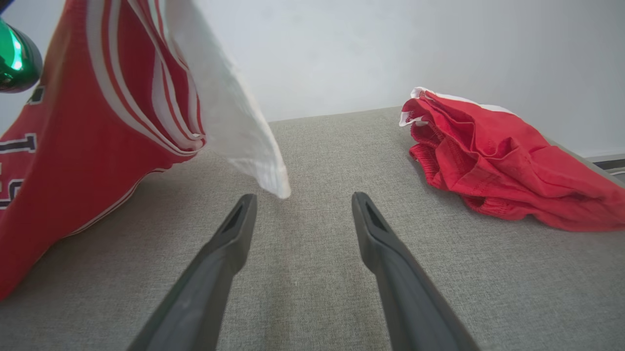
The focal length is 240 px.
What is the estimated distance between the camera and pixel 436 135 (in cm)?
22.3

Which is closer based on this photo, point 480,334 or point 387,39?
point 480,334

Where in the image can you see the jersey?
(73,146)

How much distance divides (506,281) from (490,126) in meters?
0.113

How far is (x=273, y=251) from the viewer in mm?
184

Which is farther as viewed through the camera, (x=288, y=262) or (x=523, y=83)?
(x=523, y=83)

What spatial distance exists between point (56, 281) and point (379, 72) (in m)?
0.576

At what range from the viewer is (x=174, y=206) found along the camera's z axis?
0.747 ft

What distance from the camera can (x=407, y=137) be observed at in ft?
0.955

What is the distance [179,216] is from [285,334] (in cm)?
14.2

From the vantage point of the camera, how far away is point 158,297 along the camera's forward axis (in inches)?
6.59

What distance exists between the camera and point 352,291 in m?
0.155

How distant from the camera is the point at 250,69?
0.540 metres

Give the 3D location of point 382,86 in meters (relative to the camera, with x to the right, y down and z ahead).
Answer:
(0.157, -0.197, 0.535)

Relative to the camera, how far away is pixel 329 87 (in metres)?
0.549

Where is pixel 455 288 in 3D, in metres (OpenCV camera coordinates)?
(0.092, 0.073, 0.151)

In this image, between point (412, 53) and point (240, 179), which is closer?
point (240, 179)

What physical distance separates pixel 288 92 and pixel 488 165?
1.566 ft
